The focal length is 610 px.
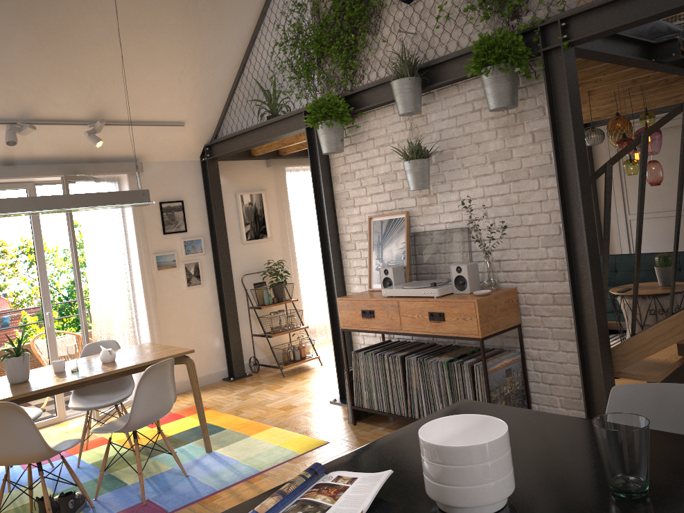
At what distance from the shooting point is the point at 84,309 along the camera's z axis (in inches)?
217

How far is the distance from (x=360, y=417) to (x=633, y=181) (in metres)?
5.31

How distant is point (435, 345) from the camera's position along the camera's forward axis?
14.5ft

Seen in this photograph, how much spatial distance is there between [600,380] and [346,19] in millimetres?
3133

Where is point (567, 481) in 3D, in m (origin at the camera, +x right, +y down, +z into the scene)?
(0.47, 0.47, 1.30)

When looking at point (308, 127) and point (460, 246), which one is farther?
point (308, 127)

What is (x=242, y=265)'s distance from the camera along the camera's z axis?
686cm

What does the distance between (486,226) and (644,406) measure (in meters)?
2.15

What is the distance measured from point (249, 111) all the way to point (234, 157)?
584 millimetres

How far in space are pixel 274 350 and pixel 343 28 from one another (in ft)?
12.4

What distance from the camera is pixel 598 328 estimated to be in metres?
3.50

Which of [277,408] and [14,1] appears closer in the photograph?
[14,1]

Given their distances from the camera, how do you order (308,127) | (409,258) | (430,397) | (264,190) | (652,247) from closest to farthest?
(430,397) → (409,258) → (308,127) → (264,190) → (652,247)

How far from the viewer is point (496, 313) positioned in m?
3.76

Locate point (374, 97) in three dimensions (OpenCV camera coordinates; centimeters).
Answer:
(25, -120, 459)

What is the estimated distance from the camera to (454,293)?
399 cm

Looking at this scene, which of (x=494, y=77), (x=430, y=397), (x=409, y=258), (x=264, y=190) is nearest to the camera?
(x=494, y=77)

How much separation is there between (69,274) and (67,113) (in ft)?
165

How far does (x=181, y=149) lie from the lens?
6.30 m

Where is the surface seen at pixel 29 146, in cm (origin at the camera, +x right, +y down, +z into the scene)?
(-271, -96, 529)

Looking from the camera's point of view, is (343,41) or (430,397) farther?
(343,41)

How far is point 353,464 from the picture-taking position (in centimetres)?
154

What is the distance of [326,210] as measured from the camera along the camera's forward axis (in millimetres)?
5105
